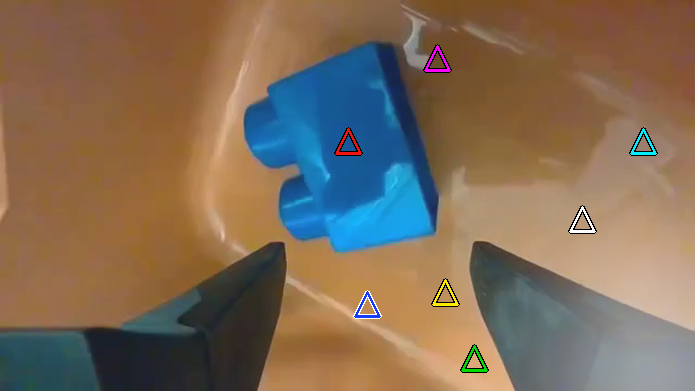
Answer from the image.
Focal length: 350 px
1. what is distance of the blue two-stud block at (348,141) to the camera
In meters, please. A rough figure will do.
0.12 m.
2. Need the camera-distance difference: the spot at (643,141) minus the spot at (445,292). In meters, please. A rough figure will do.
-0.05 m.
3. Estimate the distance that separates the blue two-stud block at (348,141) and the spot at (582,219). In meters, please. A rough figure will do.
0.10 m.
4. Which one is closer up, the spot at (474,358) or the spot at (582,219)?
The spot at (582,219).
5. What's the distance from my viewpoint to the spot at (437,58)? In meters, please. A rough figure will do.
0.13 m.
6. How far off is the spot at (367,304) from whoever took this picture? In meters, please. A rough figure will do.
0.19 m.
